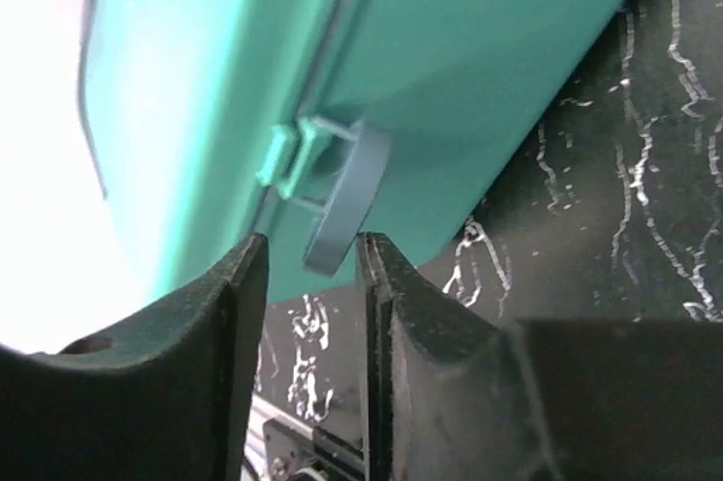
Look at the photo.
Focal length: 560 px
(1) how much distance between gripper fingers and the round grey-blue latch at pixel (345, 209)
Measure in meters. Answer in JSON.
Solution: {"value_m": 0.013}
